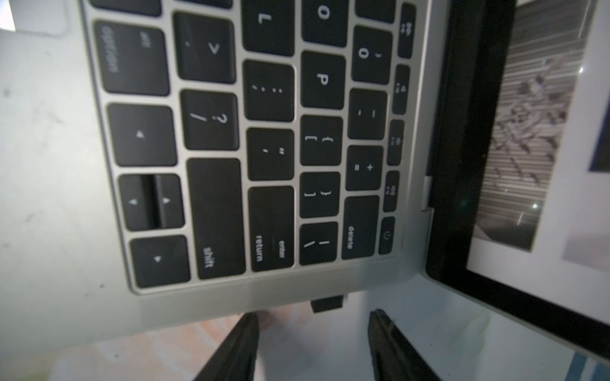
[request] how much further forward from the gripper tips to the laptop at (253, 155)
[reply] 6 mm
[request] For alignment with the laptop at (253, 155), how much vertical motion in the tool frame does the gripper need?
[reply] 68 mm up
[request] Is the laptop at (253, 155) leftwards compared to the claw? Write 1 for yes and 0 for no.
[reply] 1
